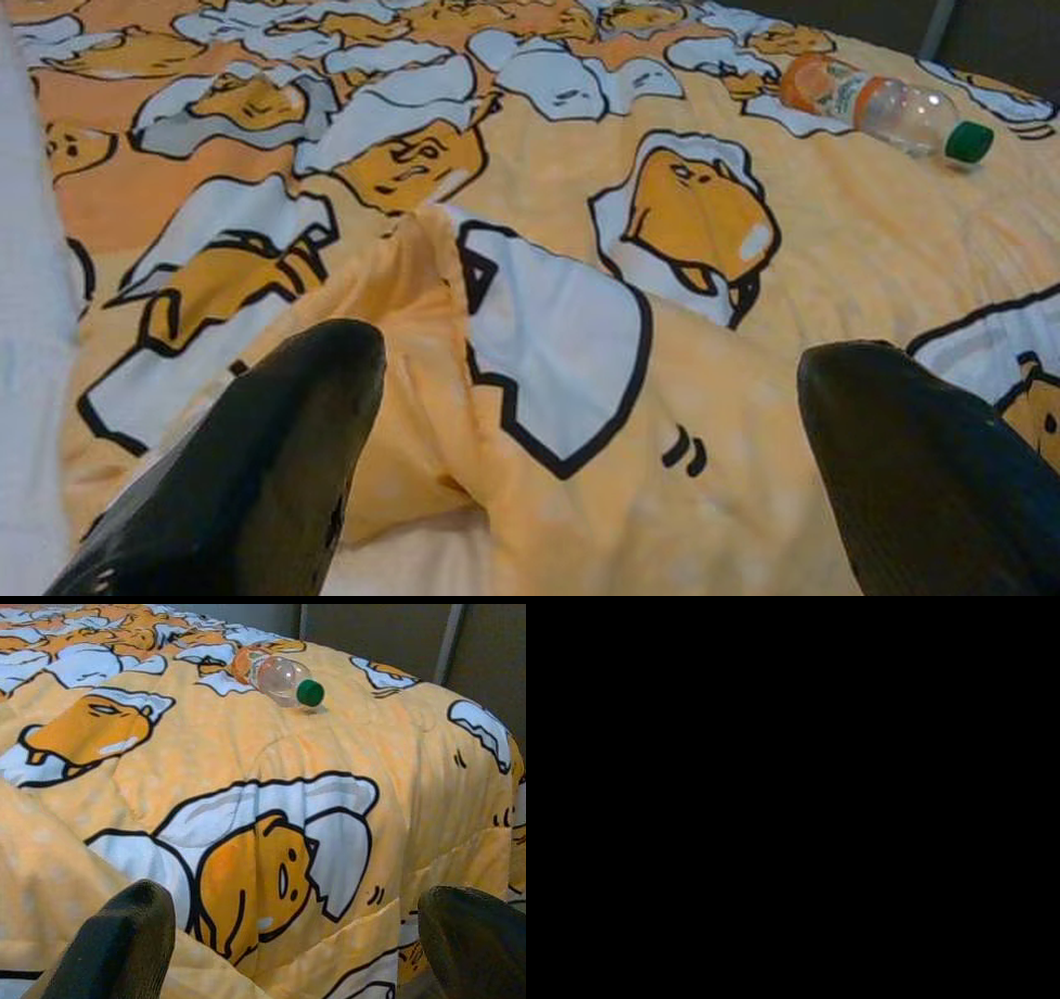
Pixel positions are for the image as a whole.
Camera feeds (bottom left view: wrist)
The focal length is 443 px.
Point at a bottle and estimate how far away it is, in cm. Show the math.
Location: (281, 678)
Edges: (269, 695), (288, 659)
Apparent size = √((288 − 269)² + (695 − 659)²) = 41 px
Actual size ≈ 5.1 cm
Distance from the camera = focal length × actual size ÷ apparent size = 443 × 5.1 ÷ 41 = 55.1 cm
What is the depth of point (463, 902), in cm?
8.9
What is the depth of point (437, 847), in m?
0.548
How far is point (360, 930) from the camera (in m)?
0.477
